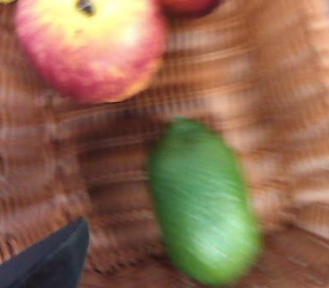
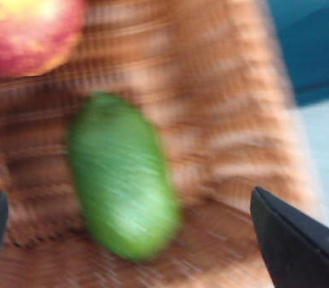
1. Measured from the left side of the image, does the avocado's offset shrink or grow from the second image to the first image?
Grow.
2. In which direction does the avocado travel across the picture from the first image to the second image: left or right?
Left.
